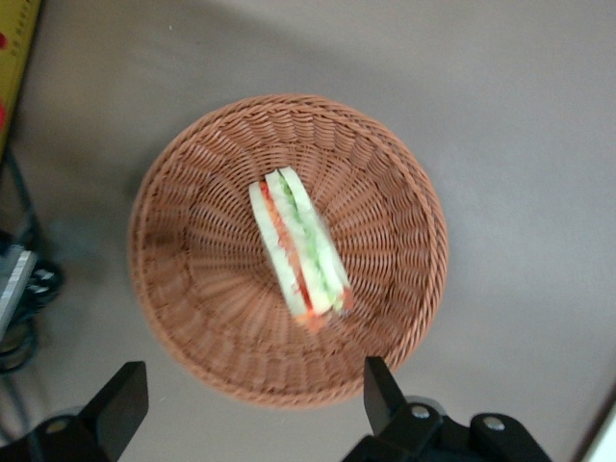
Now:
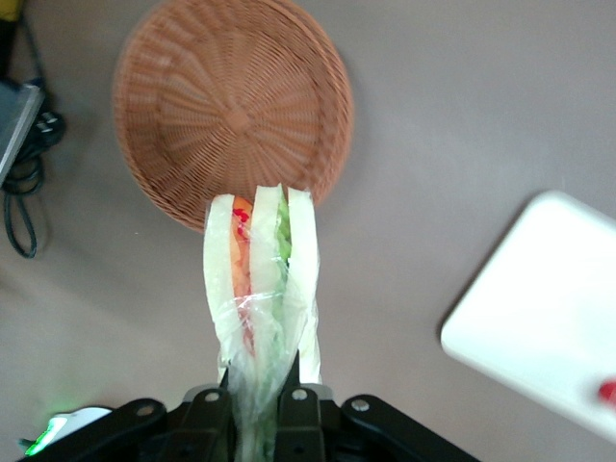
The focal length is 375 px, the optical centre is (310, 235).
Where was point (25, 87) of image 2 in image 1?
[13, 250]
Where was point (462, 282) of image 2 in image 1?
[592, 416]
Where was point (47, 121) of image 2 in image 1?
[41, 278]
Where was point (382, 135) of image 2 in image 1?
[470, 247]
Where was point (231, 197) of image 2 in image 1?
moved
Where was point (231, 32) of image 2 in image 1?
[271, 147]
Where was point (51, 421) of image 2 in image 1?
out of view
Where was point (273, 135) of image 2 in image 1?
hidden
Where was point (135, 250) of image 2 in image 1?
[161, 420]
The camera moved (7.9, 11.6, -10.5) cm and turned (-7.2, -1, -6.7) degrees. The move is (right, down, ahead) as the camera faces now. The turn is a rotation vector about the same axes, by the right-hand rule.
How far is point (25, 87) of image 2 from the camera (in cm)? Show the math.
In image 1: (13, 250)
Lens distortion: small
Corrected for the turn = (13, 250) rotated by (7.2, 1, 6.7) degrees = (24, 169)
Disparity in y = 169 - 87 = 82 px
Pixels from centre = 169 - 235 = -66 px
Depth = (focal length · move down - pixels from centre · move ahead) / disparity = (375 · 11.6 - (-66) · (-10.5)) / 82 = (4350 - 693) / 82 = 3657 / 82 = 44.6 cm
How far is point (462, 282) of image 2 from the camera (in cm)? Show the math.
In image 1: (592, 416)
Lens distortion: small
Corrected for the turn = (592, 416) rotated by (7.2, 1, 6.7) degrees = (567, 393)
Disparity in y = 393 - 282 = 111 px
Pixels from centre = 393 - 235 = 158 px
Depth = (focal length · move down - pixels from centre · move ahead) / disparity = (375 · 11.6 - 158 · (-10.5)) / 111 = (4350 - (-1659)) / 111 = 6009 / 111 = 54.1 cm
